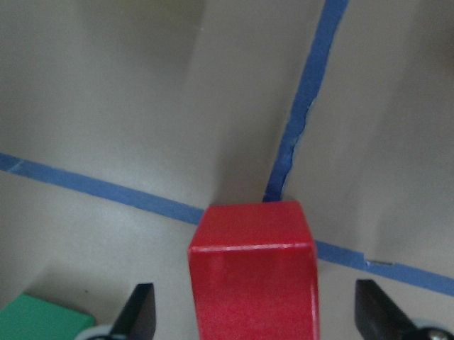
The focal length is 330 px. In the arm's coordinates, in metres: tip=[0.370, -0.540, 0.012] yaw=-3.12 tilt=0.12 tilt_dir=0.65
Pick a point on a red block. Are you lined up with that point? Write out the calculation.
Red block: at (252, 277)
Spot straight below the gripper: (252, 288)
Gap right in the picture ≈ 0.001 m
Gap up in the picture ≈ 0.023 m
Picture right, in the arm's axes = (cos(yaw), sin(yaw)) = (cos(-3.12), sin(-3.12)) = (-1.000, -0.022)
Picture up, in the arm's axes = (-sin(yaw), cos(yaw)) = (0.022, -1.000)
Move = gap right × picture right + gap up × picture up = 0.001 × (-1.000, -0.022) + 0.023 × (0.022, -1.000) = (0.000, -0.023) m
New position = tip + move = (0.370, -0.540) + (0.000, -0.023) = (0.370, -0.563) m
Distance to move = √(0.000² + (-0.023)²) = 0.023 m
Lined up (within 0.02 m)? 0.023 ≥ 0.02, so no
